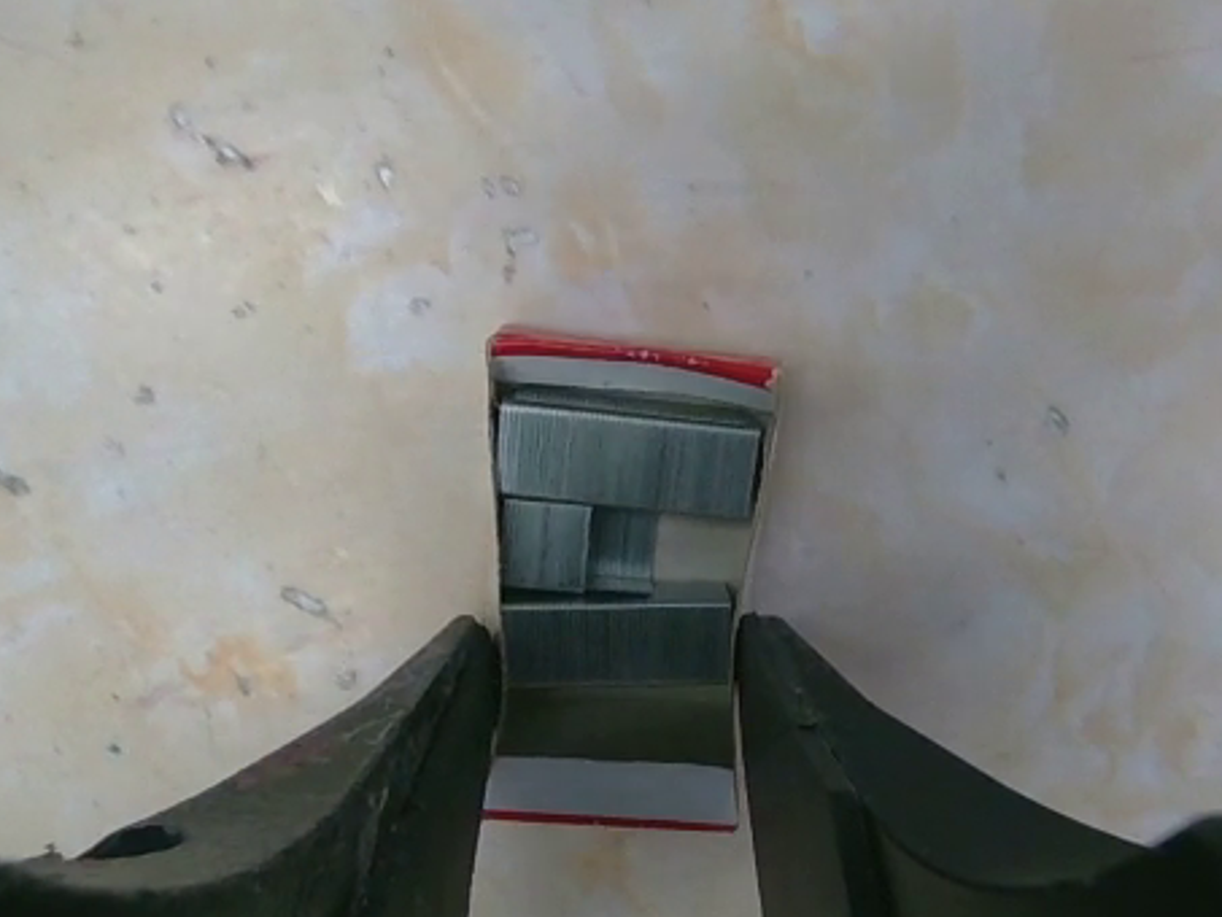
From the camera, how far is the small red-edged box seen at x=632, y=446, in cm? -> 13.6 cm or so.
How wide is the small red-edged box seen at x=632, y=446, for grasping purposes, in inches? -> Looks like 1.3 in.
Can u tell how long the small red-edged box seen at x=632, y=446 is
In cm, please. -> Approximately 6.7 cm.
